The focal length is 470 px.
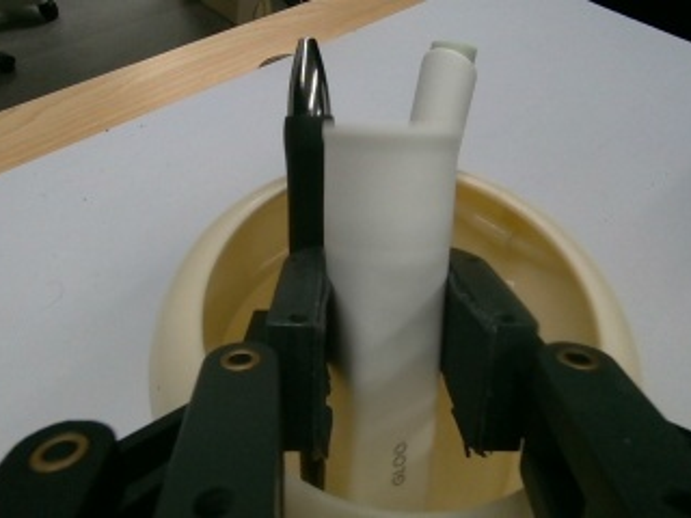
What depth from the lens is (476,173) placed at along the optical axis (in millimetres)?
268

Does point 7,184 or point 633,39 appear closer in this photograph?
point 7,184

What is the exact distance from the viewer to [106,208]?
23.8cm

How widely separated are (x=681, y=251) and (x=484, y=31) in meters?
0.229

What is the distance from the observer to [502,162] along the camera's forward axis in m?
0.275

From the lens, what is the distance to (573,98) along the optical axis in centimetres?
31.9

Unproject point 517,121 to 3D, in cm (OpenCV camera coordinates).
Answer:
(10.9, -8.7, 30.1)

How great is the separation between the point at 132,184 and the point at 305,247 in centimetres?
19.1

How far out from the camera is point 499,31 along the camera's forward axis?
0.374 m

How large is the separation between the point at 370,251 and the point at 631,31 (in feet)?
1.365

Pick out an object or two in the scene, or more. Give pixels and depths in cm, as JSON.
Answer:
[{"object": "white tube", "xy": [389, 236], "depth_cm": 8.4}, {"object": "black pen", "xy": [305, 162], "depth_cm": 8.8}, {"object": "cream cup", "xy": [184, 314], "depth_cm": 9.1}]

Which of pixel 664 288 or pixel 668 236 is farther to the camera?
pixel 668 236

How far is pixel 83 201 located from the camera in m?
0.240

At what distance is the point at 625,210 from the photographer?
0.255 metres

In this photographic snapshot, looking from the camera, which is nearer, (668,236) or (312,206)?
(312,206)

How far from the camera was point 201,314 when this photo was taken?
91 mm

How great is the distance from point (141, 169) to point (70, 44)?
1656 mm

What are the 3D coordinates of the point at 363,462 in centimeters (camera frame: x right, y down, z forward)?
(0.3, 4.0, 9.1)
